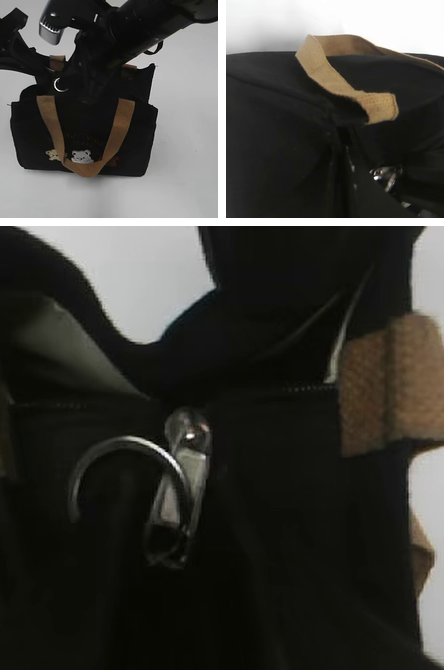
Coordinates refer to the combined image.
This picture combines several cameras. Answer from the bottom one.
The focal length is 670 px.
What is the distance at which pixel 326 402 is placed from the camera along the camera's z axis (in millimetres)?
148

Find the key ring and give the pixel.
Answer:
[123,475]

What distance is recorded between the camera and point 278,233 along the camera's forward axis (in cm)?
11.7

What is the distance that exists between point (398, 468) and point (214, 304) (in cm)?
5.0

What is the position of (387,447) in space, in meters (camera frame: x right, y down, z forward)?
(0.033, 0.000, 0.135)

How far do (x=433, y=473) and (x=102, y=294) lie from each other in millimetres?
190

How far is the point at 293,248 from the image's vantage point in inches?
4.75

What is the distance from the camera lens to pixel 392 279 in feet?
0.458

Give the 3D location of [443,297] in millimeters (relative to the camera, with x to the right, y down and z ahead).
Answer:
(124, -85, 379)

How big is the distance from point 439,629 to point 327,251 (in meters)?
0.246

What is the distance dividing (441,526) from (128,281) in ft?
0.652

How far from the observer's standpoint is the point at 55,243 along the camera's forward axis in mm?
337

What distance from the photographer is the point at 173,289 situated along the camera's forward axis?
34.3 cm

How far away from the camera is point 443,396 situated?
0.432ft

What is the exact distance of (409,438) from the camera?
13.0 centimetres
